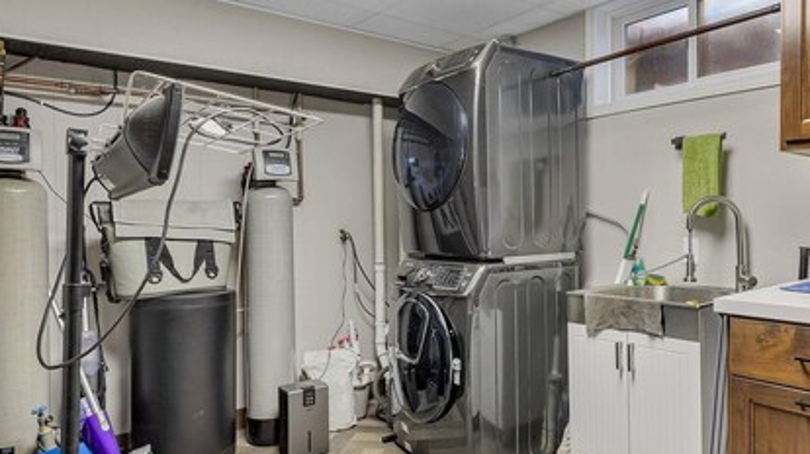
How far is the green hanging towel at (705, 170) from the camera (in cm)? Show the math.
Edge pixels: (705, 133), (702, 216)
Actual size ~ 36.9 cm
Size in pixels = sqrt((705 - 702)**2 + (216 - 133)**2) = 83 px
Focal length ~ 570 px
Depth = focal length * actual size / size in pixels = 570 * 36.9 / 83 = 253.4 cm
